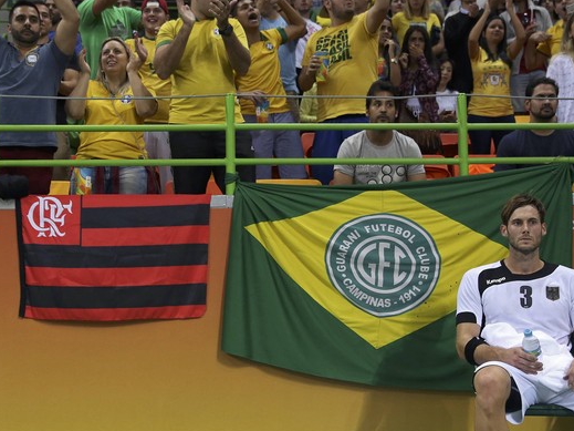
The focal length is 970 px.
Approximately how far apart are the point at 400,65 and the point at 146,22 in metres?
2.61

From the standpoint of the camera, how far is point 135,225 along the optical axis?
6.81 meters

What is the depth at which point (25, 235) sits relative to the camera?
6.75 m

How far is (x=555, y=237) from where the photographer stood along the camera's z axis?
7.02m

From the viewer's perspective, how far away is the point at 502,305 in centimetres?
589

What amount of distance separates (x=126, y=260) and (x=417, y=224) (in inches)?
81.7

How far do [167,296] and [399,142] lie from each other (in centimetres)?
214

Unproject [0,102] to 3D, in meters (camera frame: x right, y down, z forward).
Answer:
(-2.14, -0.84, 7.22)

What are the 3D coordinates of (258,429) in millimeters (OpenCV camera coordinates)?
(-200, 1486, 6727)

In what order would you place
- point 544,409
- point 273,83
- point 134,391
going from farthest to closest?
point 273,83 → point 134,391 → point 544,409

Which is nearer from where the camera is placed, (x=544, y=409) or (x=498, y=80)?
(x=544, y=409)

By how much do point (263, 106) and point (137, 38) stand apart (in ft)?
4.12

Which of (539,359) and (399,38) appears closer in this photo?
(539,359)

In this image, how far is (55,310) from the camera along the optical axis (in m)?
6.69

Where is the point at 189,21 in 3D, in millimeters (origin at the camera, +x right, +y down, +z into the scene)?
(-699, -1388, 7001)

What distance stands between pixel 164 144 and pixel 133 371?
2.17 meters

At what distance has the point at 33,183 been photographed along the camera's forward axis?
7037 mm

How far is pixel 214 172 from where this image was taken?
7.28 m

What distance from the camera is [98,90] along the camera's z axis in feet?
25.9

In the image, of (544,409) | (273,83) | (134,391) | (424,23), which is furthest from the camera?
(424,23)

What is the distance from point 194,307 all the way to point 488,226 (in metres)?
2.17

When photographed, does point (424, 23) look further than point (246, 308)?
Yes

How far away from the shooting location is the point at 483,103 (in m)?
9.84
